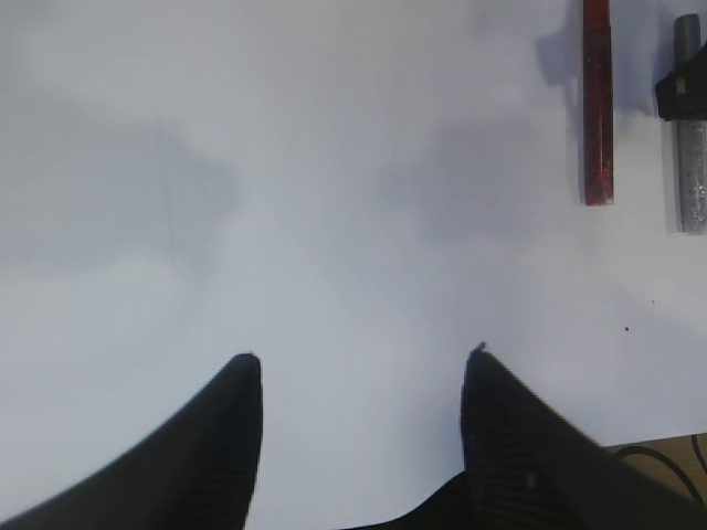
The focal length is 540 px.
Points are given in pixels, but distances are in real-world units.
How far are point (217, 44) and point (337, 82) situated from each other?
6.1 centimetres

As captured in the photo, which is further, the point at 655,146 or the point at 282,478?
the point at 655,146

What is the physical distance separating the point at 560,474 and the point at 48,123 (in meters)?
0.26

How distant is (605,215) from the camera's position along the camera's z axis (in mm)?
313

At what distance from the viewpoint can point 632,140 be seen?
314 millimetres

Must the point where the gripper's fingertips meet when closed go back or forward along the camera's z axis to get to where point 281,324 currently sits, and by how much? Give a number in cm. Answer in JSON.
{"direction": "forward", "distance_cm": 15.6}

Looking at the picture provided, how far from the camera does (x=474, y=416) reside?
0.356ft

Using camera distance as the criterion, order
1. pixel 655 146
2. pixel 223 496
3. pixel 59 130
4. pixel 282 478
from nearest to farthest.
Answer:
pixel 223 496
pixel 59 130
pixel 282 478
pixel 655 146

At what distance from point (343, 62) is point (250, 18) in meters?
0.05

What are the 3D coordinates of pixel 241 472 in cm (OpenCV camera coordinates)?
(-2.1, 4.1, 10.0)

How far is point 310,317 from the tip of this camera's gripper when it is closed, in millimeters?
161

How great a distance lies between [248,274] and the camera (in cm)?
27.2

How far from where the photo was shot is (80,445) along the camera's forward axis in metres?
0.26

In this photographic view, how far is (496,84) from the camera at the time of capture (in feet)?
0.97

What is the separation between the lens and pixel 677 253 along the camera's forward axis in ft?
1.07

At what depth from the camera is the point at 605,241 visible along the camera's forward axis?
1.030ft

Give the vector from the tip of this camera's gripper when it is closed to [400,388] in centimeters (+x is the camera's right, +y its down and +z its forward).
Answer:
(2.3, 4.4, 17.1)

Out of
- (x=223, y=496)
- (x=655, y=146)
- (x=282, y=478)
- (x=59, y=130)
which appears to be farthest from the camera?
(x=655, y=146)

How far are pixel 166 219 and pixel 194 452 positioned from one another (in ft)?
0.66

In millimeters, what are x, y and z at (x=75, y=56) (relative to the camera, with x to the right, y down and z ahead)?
(-127, -87, 250)

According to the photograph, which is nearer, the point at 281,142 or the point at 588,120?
the point at 281,142

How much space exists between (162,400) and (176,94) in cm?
14.8

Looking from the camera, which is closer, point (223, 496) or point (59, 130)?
point (223, 496)

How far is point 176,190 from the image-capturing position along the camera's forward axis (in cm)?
26.2

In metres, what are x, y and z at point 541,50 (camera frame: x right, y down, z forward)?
(0.103, -0.107, 0.300)

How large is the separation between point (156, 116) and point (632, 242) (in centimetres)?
26.8

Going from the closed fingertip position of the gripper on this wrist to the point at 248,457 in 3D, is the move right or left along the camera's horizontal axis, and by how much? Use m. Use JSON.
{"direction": "left", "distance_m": 0.022}
